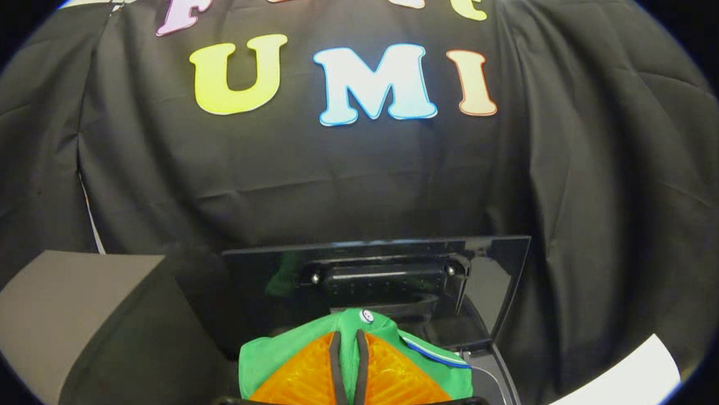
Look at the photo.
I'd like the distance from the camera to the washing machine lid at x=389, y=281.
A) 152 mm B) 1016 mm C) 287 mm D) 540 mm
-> C
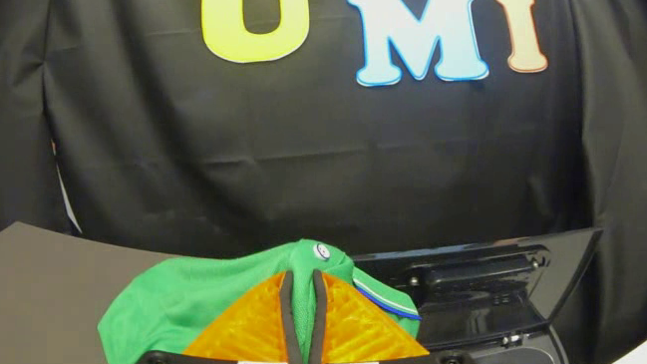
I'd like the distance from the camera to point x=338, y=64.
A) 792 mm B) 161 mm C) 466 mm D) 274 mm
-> A
